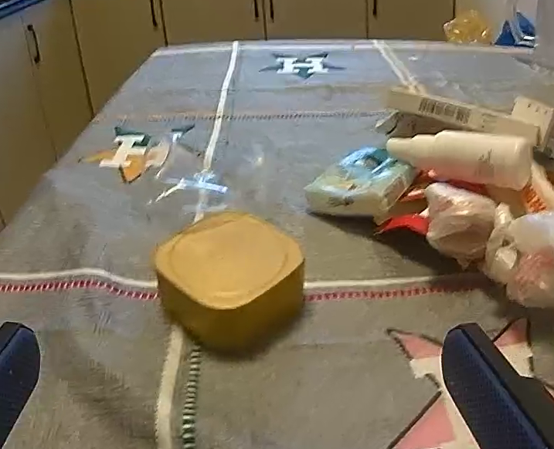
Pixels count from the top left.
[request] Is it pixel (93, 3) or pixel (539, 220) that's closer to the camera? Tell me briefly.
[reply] Of pixel (93, 3) and pixel (539, 220), nearest the camera position is pixel (539, 220).
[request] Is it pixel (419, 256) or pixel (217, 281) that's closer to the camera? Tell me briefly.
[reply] Of pixel (419, 256) and pixel (217, 281), nearest the camera position is pixel (217, 281).
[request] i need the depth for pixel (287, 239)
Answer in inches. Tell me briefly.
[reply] From the lens, pixel (287, 239) is about 9 inches away.
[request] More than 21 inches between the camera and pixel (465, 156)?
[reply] Nope.
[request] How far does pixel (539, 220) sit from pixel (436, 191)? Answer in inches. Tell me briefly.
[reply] The 3D distance between pixel (436, 191) and pixel (539, 220) comes to 2 inches.
